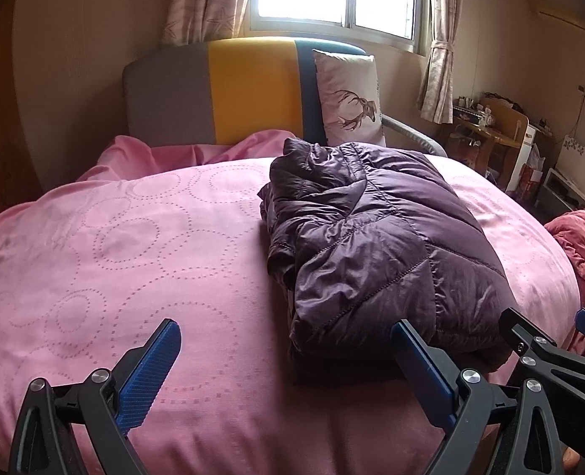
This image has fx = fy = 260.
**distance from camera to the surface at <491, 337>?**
Somewhere near 129 mm.

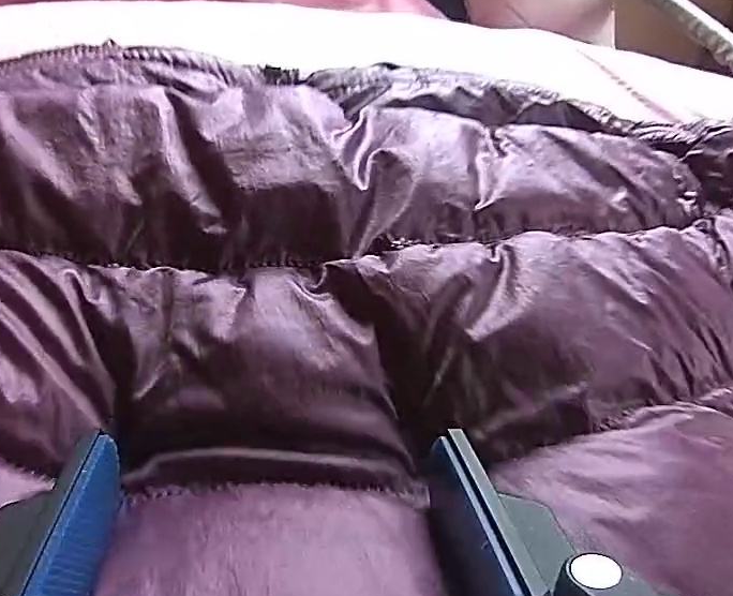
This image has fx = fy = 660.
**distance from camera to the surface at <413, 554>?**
Somewhere near 101 mm.

